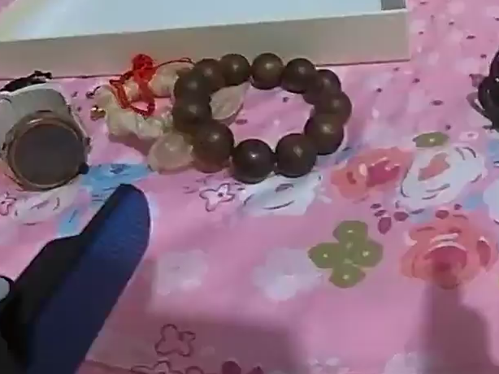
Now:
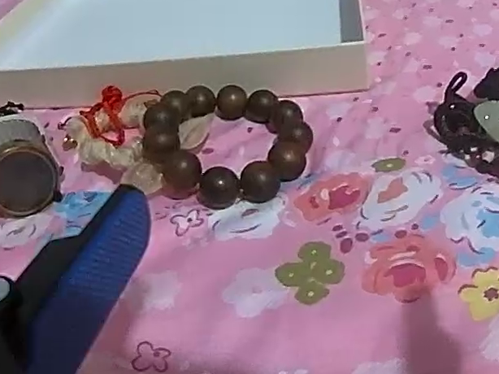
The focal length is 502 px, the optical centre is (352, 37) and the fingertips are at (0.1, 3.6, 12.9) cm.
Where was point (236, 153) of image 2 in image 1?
[271, 125]
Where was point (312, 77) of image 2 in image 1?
[352, 46]
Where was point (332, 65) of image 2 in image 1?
[373, 33]
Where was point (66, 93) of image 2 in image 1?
[95, 62]
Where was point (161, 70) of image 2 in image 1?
[194, 37]
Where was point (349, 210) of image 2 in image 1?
[388, 188]
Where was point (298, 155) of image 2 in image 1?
[336, 128]
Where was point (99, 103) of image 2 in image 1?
[129, 72]
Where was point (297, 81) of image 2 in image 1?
[336, 50]
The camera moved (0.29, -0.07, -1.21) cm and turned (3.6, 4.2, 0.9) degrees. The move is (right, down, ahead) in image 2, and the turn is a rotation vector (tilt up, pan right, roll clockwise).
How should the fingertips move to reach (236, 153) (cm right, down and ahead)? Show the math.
In image 1: (271, 125)
Lens distortion: small
With the camera's turn undone = (271, 125) rotated by (-3.6, -4.2, -0.9) degrees = (233, 161)
Parallax in y = 161 - 153 = 8 px, too small to triangulate
Depth ≈ 25.6 cm
Right of the camera ≈ -6.2 cm
Down from the camera ≈ 6.2 cm
From the fingertips = (right, down, depth) - fingertips = (-6.2, 6.2, 25.6) - (0.1, 3.6, 12.9) = (-6.3, 2.6, 12.7) cm
Between the fingers? no
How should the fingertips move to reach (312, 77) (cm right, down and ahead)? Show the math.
In image 1: (352, 46)
Lens distortion: small
With the camera's turn undone = (352, 46) rotated by (-3.6, -4.2, -0.9) degrees = (315, 78)
Parallax in x = 315 - 312 = 3 px, too small to triangulate
Depth ≈ 29.6 cm
Right of the camera = (x - centre x) × depth / focal length = (312 - 352) × 29.6 / 502 = -2.4 cm
Down from the camera = (y - centre y) × depth / focal length = (77 - 37) × 29.6 / 502 = 2.4 cm
From the fingertips = (right, down, depth) - fingertips = (-2.4, 2.4, 29.6) - (0.1, 3.6, 12.9) = (-2.5, -1.2, 16.7) cm
Between the fingers? no
